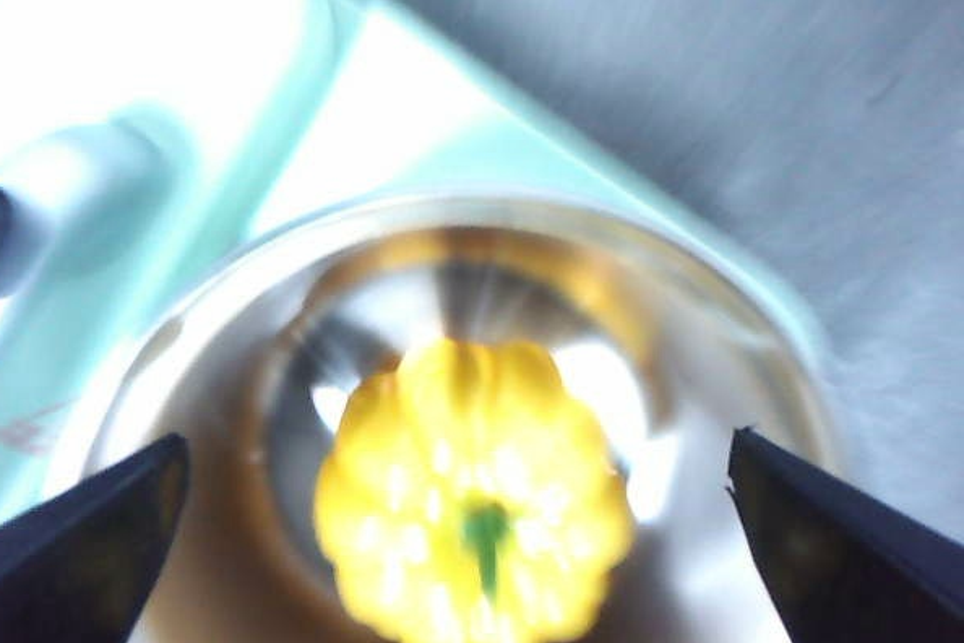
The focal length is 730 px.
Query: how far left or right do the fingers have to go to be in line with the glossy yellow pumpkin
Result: right 0.3 centimeters
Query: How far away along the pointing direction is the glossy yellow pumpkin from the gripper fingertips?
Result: 3.5 centimeters
